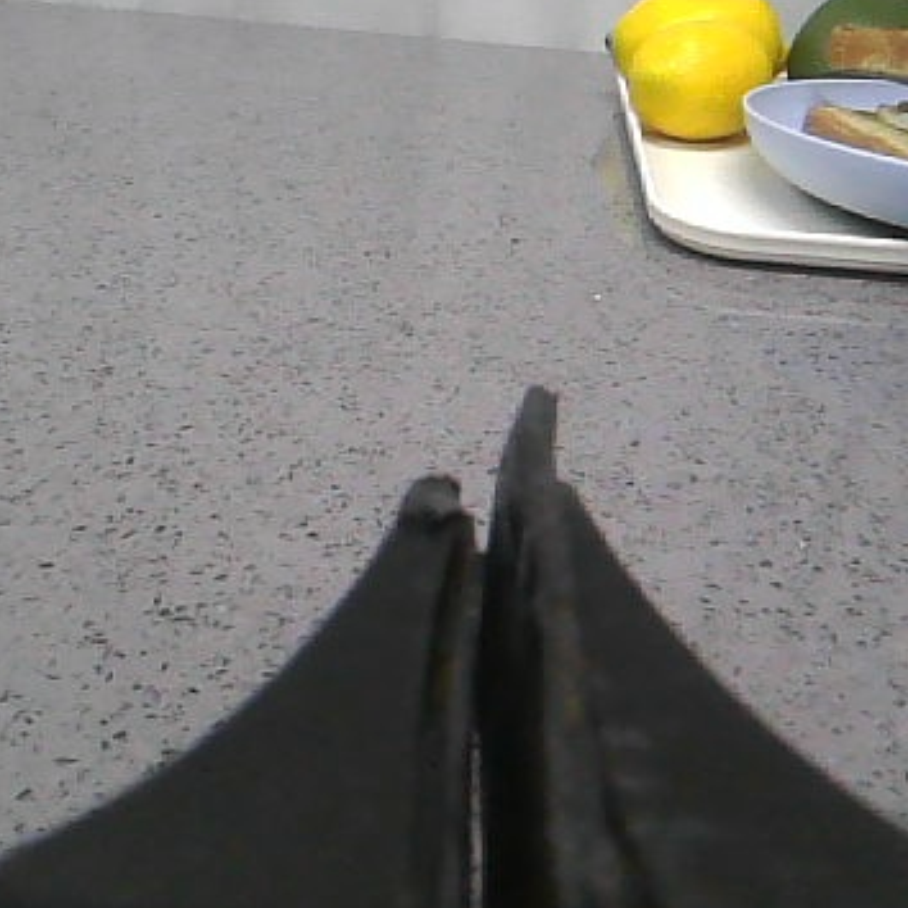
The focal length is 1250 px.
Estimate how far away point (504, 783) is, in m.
0.092
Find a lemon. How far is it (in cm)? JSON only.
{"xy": [693, 70], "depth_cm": 56.7}
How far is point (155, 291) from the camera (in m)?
0.391
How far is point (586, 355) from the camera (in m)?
0.371
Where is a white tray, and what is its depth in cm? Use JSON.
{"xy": [716, 198], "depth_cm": 52.1}
